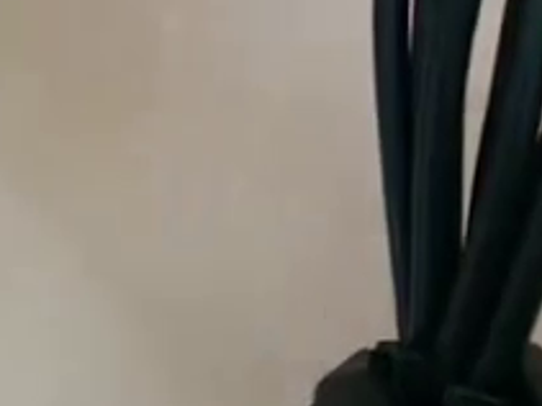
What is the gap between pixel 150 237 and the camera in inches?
8.13

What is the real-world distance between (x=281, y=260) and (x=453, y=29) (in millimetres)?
116

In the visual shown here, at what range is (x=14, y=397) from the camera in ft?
0.696

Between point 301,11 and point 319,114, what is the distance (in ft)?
0.081

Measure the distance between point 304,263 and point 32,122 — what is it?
75 millimetres

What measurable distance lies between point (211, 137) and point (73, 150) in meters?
0.035

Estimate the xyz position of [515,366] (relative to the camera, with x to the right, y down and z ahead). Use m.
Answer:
(0.027, 0.018, 0.090)

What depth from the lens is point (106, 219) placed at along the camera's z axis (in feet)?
0.684

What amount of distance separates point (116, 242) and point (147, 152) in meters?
0.023

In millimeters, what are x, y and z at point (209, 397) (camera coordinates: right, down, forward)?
(-14, 47, 203)

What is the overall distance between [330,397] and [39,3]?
15.7 cm

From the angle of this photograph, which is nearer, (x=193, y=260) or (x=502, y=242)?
(x=502, y=242)

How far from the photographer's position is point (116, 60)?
20.9cm

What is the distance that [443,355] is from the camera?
0.092m

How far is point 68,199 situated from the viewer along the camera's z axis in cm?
21.0

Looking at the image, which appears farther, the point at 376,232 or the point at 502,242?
the point at 376,232

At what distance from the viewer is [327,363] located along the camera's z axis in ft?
0.649

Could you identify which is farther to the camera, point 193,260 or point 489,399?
point 193,260

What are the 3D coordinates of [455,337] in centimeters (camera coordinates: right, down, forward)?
(2.1, 1.5, 9.1)

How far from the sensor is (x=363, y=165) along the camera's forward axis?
0.197 metres

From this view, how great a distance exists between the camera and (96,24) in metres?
0.210
